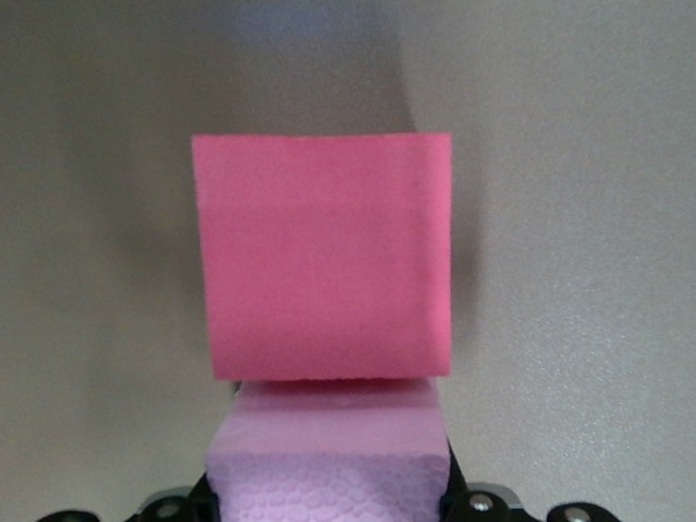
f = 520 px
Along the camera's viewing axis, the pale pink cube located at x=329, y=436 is 0.13 m out.
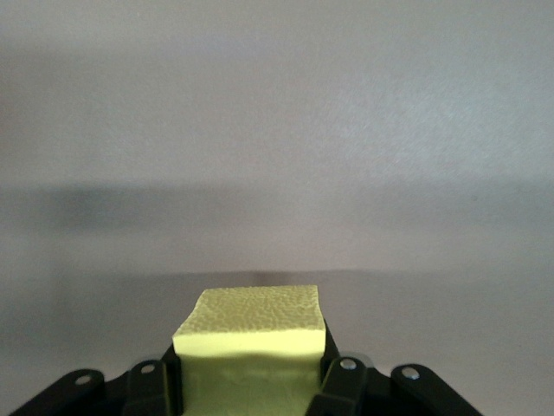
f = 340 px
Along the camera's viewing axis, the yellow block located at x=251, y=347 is 0.13 m out.
